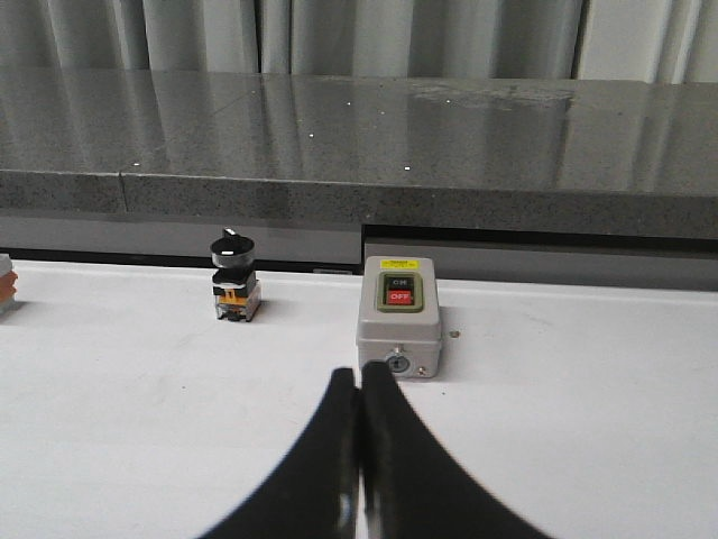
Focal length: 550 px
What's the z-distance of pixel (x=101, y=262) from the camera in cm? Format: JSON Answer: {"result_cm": 56.6}
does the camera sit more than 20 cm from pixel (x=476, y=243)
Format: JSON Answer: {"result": true}
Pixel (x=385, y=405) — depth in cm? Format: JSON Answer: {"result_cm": 9.3}
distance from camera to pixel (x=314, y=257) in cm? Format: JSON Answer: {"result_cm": 54.7}
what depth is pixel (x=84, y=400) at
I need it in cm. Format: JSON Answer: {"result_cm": 37.7}
